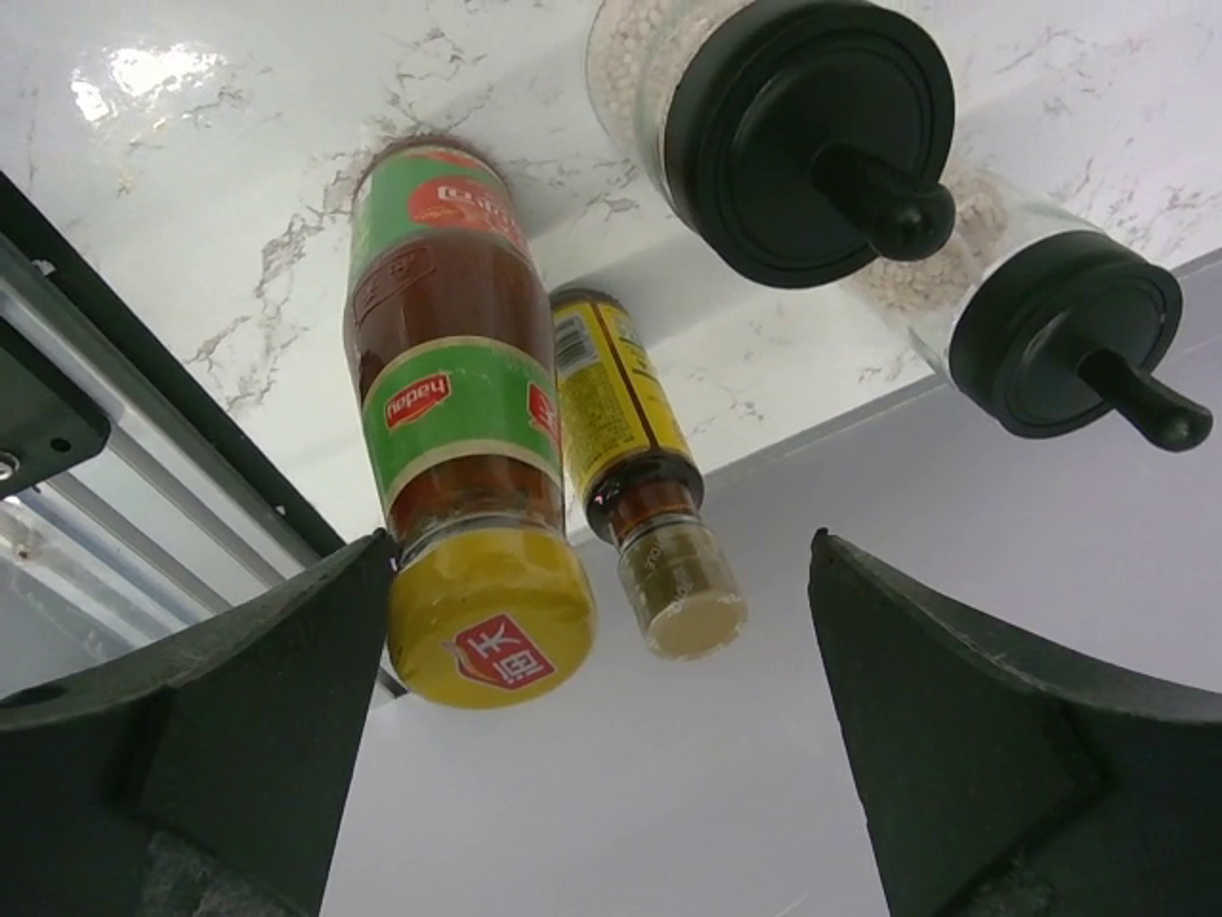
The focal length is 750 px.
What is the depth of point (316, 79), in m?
0.23
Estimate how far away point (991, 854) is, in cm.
8.0
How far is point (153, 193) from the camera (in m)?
0.23
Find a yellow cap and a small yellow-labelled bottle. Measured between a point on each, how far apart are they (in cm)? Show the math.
Yellow cap: at (493, 606), depth ≈ 11.0 cm
Small yellow-labelled bottle: at (638, 482), depth ≈ 21.3 cm
Offset across the image ≈ 3.0 cm
Depth offset = 21.3 − 11.0 = 10.3 cm
Distance = √(offset across the image² + depth offset²) = √(3.0² + 10.3²) = 10.7 cm
